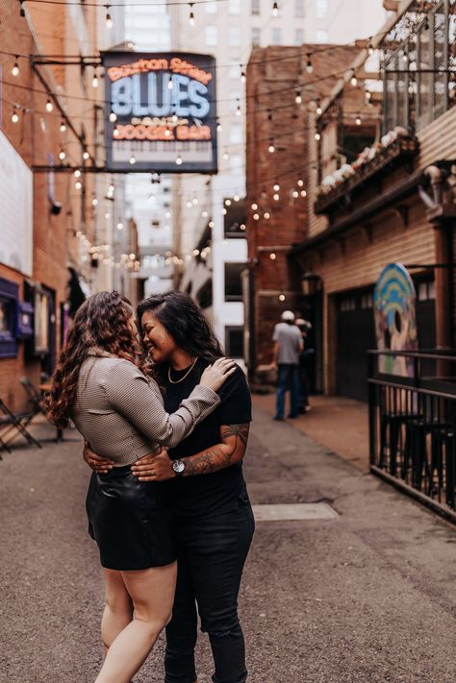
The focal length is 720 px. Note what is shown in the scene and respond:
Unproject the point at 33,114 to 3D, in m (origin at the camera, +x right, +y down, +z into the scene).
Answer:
(-4.37, -5.09, 16.12)

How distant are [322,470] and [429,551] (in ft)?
11.2

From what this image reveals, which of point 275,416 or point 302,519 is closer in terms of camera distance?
point 302,519

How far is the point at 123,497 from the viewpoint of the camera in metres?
2.51

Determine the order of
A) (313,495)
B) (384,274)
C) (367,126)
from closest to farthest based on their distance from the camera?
1. (313,495)
2. (384,274)
3. (367,126)

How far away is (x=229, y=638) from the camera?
2.64 m

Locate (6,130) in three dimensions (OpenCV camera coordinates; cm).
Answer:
(-421, -401, 1365)

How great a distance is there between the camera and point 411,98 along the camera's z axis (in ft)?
45.3

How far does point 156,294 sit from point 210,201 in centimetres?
4135

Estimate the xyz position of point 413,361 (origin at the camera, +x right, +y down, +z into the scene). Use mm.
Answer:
(1935, 211, 7520)

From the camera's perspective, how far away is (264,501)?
23.1 ft

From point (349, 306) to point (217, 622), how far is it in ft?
54.1

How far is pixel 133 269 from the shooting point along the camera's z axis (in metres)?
75.8

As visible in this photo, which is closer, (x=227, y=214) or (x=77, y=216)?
(x=77, y=216)

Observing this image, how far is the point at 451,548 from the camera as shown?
5359 millimetres

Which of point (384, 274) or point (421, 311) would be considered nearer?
point (384, 274)

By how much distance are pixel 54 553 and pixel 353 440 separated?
21.6 ft

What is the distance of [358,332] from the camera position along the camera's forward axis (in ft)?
58.6

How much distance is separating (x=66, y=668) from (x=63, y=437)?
853 centimetres

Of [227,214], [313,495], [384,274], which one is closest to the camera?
[313,495]

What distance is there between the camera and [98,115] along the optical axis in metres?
32.6

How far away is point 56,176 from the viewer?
20.9m

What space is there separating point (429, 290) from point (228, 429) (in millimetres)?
11198
